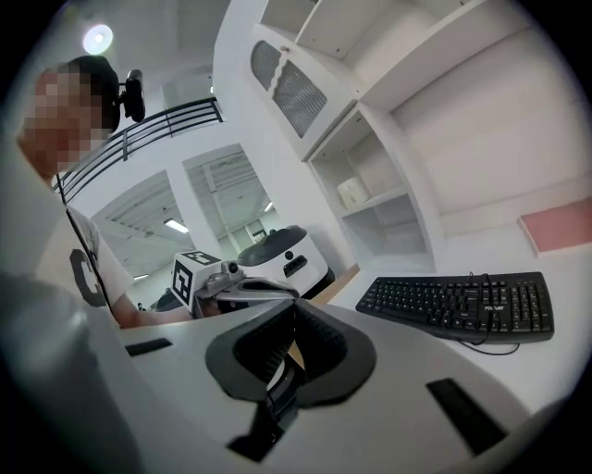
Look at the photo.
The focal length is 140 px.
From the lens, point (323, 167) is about 50.9 cm away.
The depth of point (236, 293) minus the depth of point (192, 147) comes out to -117.1 cm.
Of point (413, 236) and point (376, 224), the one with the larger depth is point (376, 224).
